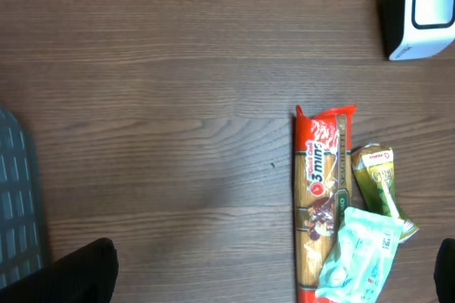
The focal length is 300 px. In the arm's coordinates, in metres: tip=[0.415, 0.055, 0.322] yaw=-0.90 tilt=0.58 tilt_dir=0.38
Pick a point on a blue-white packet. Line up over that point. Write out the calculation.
Blue-white packet: pixel (358, 264)
Where the gripper would land: (223, 195)
Gap right in the picture: about 0.170 m
Gap up in the picture: about -0.083 m
Picture right, in the arm's axes = (cos(yaw), sin(yaw)) = (cos(-0.90), sin(-0.90)) = (0.622, -0.783)
Picture up, in the arm's axes = (-sin(yaw), cos(yaw)) = (0.783, 0.622)
Move = gap right * picture right + gap up * picture up = 0.170 * (0.622, -0.783) + (-0.083) * (0.783, 0.622) = (0.041, -0.185) m
Goal = tip + move = (0.415, 0.055) + (0.041, -0.185) = (0.456, -0.130) m
Distance to move = sqrt(0.041^2 + (-0.185)^2) = 0.189 m
Already lined up (within 0.02 m)? 0.189 >= 0.02, so no
